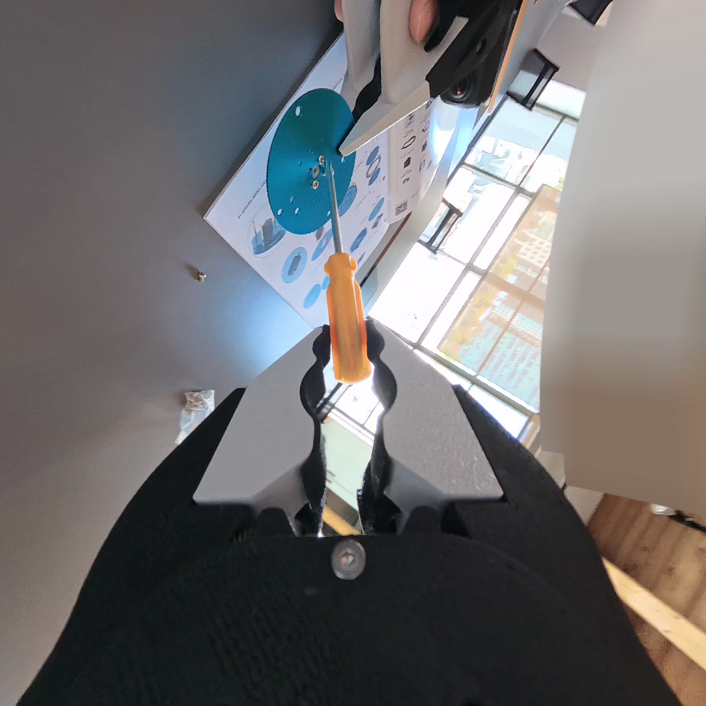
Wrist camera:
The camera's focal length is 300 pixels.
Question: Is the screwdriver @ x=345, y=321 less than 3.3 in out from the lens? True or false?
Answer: False

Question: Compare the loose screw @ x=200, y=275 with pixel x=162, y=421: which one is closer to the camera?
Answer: The loose screw @ x=200, y=275

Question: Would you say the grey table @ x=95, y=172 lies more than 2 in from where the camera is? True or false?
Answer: True

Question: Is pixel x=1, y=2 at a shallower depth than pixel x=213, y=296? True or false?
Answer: True

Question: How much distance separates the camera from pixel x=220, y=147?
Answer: 6.7 in

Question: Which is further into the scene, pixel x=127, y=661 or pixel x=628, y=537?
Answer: Pixel x=628, y=537

